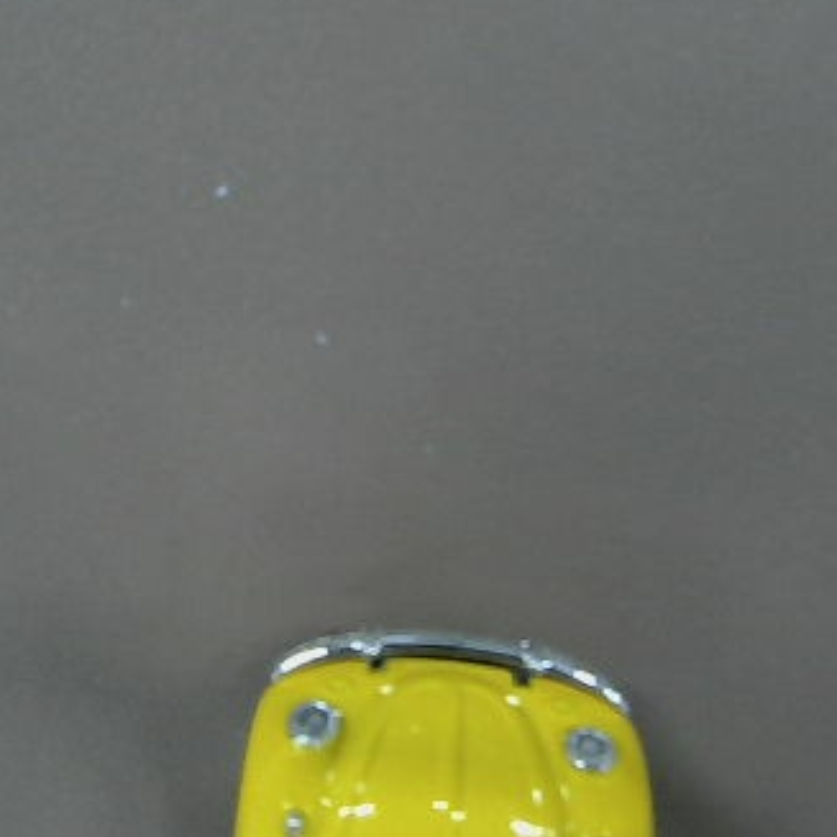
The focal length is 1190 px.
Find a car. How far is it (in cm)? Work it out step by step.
Position in the image: (423, 764)
Endpoints: (244, 766), (646, 766)
Size in the image = 646 - 244 = 402 px
Actual size ~ 4.6 cm
Depth = focal length * actual size / size in the image = 1190 * 4.6 / 402 = 13.6 cm
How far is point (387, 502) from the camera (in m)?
0.155
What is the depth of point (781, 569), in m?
0.157
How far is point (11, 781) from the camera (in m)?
0.157
